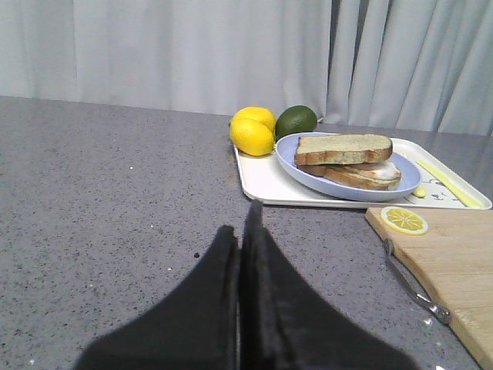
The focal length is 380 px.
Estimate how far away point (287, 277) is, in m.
0.09
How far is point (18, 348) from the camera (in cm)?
27.9
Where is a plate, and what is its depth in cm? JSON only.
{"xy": [286, 146], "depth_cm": 63.2}
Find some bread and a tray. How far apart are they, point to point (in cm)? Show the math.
Bread: pixel (343, 148), depth ≈ 55.6 cm
Tray: pixel (266, 183), depth ≈ 55.9 cm
Gap across the image ≈ 12.4 cm
Depth gap = 55.9 - 55.6 = 0.3 cm
Straight-line distance = sqrt(gap across the image^2 + depth gap^2) = sqrt(12.4^2 + 0.3^2) = 12.4 cm
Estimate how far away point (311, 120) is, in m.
0.68
